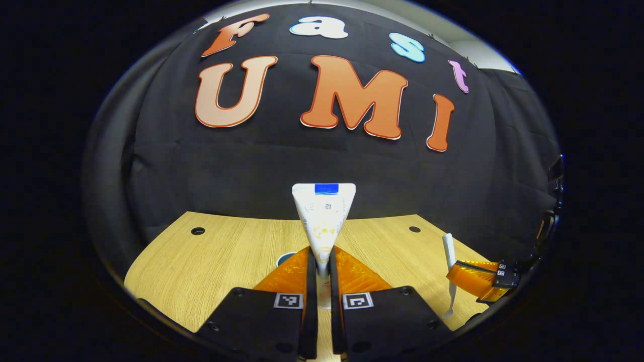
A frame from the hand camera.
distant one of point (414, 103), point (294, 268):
Point (414, 103).
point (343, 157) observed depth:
55.1 centimetres.
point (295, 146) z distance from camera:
51.1 centimetres.
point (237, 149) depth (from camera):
48.2 centimetres.
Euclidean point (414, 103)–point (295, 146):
53.2 centimetres.
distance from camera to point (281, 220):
61.4 centimetres.
